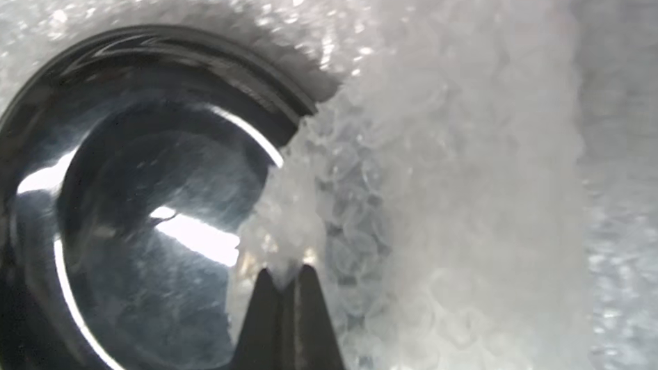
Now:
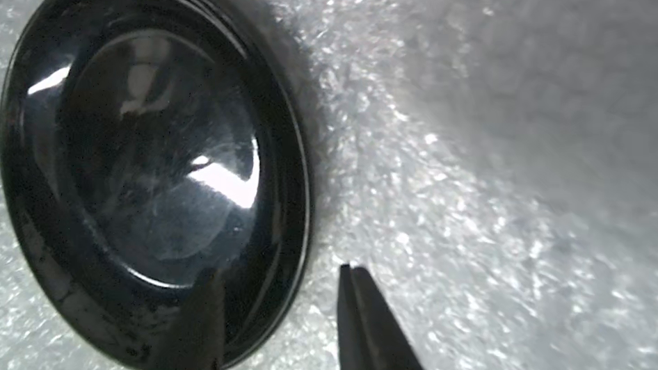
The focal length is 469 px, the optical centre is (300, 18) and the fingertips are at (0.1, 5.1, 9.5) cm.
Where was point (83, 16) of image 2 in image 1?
[99, 85]
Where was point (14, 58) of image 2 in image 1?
out of view
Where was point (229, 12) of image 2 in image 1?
[288, 87]
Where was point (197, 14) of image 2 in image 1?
[247, 90]
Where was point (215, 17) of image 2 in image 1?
[270, 94]
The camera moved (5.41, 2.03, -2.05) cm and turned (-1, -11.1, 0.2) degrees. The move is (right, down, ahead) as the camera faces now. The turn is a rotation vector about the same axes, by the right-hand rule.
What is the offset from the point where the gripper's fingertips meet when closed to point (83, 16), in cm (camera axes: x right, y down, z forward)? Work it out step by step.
Match in image 1: (99, 85)
Lens distortion: small
Corrected for the turn = (99, 85) rotated by (1, 11.1, -0.2) degrees = (200, 73)
Disparity in x = 200 − 83 = 117 px
Pixels from centre = 200 − 300 = -100 px
Depth = (focal length × move right − pixels from centre × move ahead) / disparity = (469 × 5.41 − (-100) × (-2.05)) / 117 = (2537.29 − 205) / 117 = 2332.29 / 117 = 19.9 cm
Right of the camera = (x − centre x) × depth / focal length = (83 − 300) × 19.9 / 469 = -9.2 cm
Down from the camera = (y − centre y) × depth / focal length = (16 − 18) × 19.9 / 469 = -0.1 cm
From the fingertips = (right, down, depth) − fingertips = (-9.2, -0.1, 19.9) − (0.1, 5.1, 9.5) = (-9.3, -5.2, 10.4) cm
If I closed now, would that point be between the fingertips? no
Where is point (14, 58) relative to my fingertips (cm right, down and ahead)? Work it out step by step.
Match in image 1: out of view, so can't triangulate
Estimated depth ≈ 20.4 cm
Right of the camera ≈ -12.5 cm
Down from the camera ≈ 1.6 cm
From the fingertips = (right, down, depth) − fingertips = (-12.5, 1.6, 20.4) − (0.1, 5.1, 9.5) = (-12.6, -3.5, 10.9) cm
If I closed now, would that point be between the fingertips? no
